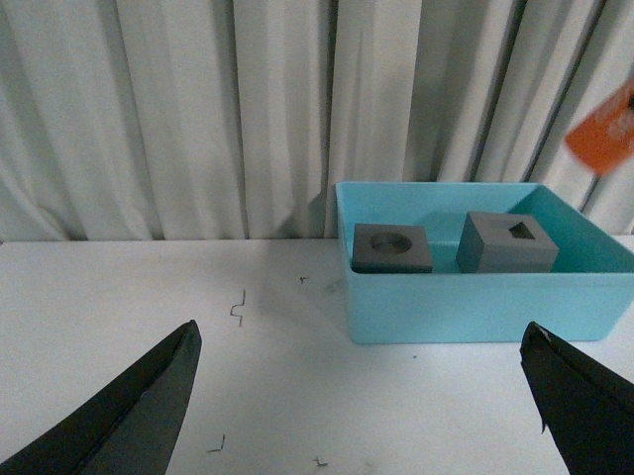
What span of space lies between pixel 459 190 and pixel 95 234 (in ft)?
1.855

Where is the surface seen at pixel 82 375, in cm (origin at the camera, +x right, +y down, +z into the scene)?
(-24.5, 13.8, 41.0)

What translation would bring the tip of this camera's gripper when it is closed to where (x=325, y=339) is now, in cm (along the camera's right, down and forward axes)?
(0.1, 9.0, 35.4)

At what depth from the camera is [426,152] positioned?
1.906 feet

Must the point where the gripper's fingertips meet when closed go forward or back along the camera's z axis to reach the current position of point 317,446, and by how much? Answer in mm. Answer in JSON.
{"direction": "forward", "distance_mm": 243}

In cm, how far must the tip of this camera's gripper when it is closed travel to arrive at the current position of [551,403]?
4.8

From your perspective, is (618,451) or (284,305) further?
(284,305)

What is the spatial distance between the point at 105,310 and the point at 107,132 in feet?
0.777

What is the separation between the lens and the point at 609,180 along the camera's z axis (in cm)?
60.9

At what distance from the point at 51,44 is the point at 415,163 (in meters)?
0.491

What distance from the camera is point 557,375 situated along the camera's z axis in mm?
86

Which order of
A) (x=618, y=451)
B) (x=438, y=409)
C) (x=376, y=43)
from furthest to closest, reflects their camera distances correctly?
(x=376, y=43) → (x=438, y=409) → (x=618, y=451)

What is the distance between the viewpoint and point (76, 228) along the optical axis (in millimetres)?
627

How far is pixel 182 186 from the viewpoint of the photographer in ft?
1.909

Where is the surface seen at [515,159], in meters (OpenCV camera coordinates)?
(0.293, -0.123, 0.578)

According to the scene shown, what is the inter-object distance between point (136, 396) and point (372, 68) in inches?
19.31

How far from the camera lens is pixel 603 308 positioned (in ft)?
1.375

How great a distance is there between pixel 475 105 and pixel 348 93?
178 millimetres

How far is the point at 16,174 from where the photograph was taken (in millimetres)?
562

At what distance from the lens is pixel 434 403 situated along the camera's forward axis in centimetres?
38.4

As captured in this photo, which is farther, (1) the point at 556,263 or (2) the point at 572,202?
(2) the point at 572,202

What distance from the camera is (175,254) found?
0.601 meters

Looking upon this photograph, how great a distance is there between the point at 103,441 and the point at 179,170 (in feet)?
1.790

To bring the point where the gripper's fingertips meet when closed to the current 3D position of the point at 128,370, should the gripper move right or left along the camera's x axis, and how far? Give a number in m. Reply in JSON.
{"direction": "left", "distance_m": 0.047}

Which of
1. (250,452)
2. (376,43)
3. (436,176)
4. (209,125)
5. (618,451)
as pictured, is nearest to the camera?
(618,451)

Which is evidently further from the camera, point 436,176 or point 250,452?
point 436,176

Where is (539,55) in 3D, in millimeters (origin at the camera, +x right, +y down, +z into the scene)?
(280, -236, 493)
